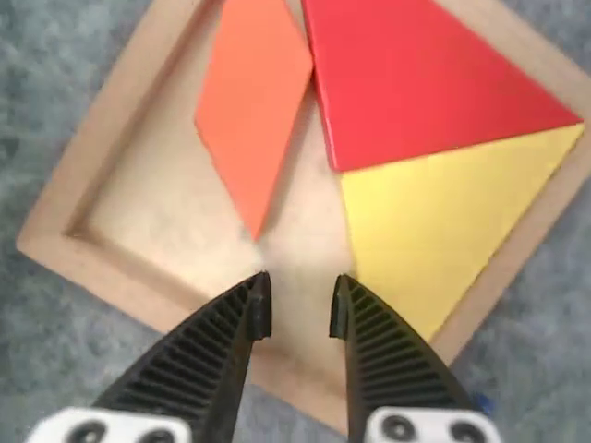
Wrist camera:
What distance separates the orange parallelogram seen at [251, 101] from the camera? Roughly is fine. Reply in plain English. 11 centimeters.
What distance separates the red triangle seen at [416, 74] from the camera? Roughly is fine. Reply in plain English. 11 centimeters.
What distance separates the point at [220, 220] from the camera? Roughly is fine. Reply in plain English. 12 centimeters.
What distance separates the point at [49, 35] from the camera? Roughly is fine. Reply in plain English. 11 centimeters.
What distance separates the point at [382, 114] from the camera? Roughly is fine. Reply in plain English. 11 centimeters.
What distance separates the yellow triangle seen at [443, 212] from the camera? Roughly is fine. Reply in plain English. 12 centimeters.
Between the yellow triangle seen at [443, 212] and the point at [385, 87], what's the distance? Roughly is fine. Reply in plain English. I'd say 4 centimeters.
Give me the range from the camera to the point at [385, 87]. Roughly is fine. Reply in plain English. 11 centimeters.
